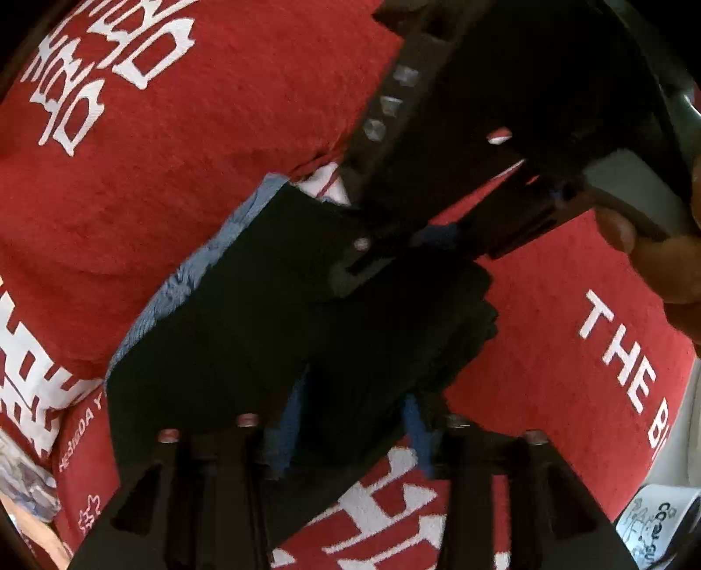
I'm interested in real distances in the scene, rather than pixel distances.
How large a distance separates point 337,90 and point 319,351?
280 millimetres

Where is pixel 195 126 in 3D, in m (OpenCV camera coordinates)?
(-0.157, -0.171, 0.195)

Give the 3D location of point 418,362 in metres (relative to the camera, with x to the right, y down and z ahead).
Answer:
(0.029, 0.028, 0.116)

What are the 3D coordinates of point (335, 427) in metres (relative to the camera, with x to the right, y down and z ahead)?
(-0.008, 0.061, 0.119)

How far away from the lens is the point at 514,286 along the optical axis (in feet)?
0.567

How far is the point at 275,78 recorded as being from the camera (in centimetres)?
20.3

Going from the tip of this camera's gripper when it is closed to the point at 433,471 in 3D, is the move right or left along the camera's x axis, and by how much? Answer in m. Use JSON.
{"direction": "right", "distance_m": 0.025}

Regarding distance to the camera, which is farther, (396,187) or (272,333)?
(272,333)

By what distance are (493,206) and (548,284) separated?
104 millimetres

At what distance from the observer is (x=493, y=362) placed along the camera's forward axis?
15.4 cm

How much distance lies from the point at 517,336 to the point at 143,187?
35.8 cm

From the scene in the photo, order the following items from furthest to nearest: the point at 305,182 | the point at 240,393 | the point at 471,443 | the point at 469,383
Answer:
the point at 305,182 → the point at 469,383 → the point at 240,393 → the point at 471,443

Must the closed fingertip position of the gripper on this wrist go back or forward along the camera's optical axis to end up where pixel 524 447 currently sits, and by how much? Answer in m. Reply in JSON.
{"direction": "back", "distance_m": 0.068}

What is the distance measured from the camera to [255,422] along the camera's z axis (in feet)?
0.251

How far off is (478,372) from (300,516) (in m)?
0.140

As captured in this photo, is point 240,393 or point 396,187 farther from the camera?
point 240,393

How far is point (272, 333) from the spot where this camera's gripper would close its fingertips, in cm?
4.7

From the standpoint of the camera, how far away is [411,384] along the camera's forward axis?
0.379ft

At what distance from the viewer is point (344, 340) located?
0.130 meters

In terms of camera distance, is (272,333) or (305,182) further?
(305,182)

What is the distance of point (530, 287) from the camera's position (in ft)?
0.551

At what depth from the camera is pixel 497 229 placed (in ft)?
0.359

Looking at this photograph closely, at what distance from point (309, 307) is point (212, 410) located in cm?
8.0

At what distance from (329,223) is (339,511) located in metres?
0.185

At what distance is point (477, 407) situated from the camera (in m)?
0.145

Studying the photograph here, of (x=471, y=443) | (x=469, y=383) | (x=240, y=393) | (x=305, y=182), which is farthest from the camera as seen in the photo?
(x=305, y=182)

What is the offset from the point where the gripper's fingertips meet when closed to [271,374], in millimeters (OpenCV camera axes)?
(-41, 4, 0)
